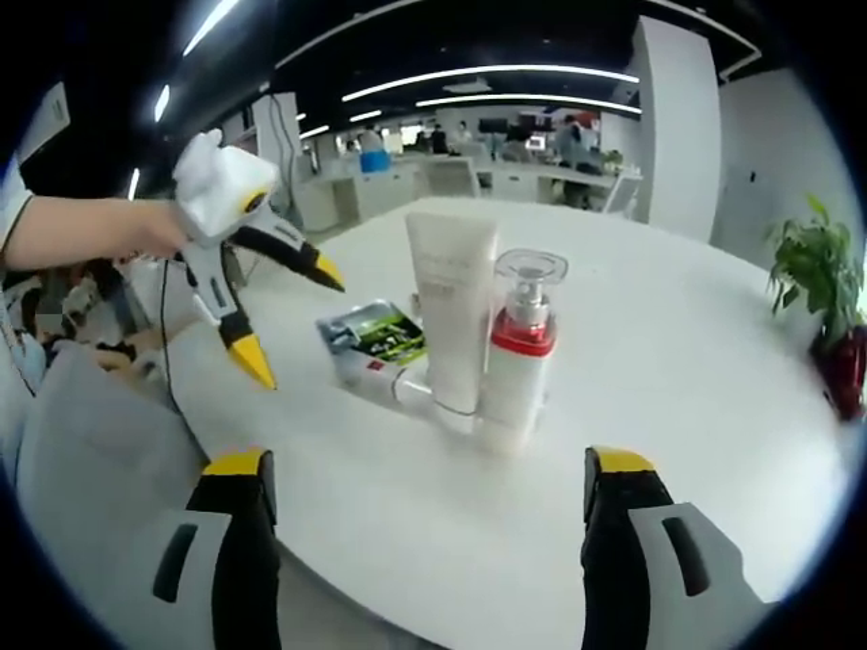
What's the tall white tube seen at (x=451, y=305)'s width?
0.046 metres
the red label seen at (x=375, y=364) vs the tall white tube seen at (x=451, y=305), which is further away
the red label
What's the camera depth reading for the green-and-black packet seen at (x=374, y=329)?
0.391 metres
